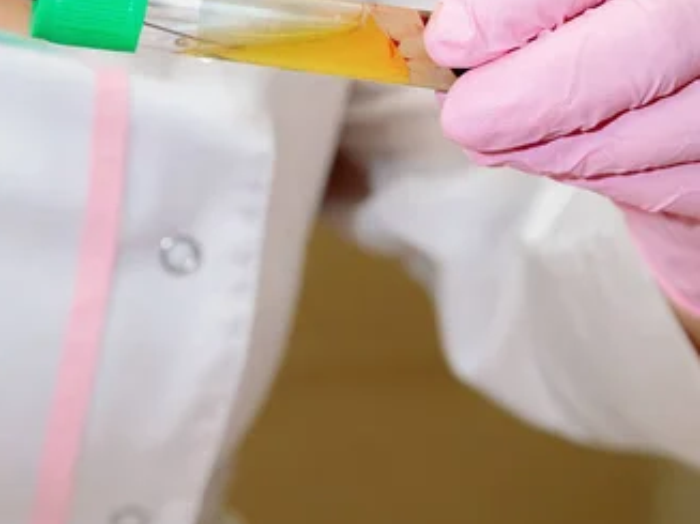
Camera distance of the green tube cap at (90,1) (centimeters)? The camera is 38.4 centimeters from the green tube cap at (90,1).
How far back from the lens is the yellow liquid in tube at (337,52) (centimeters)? Looks like 40.2 centimeters.
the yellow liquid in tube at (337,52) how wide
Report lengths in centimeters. I'd say 1.0 centimeters.
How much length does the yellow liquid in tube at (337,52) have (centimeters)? 5.1 centimeters, roughly.
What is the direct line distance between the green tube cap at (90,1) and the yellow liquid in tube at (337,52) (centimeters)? I get 5.1 centimeters.
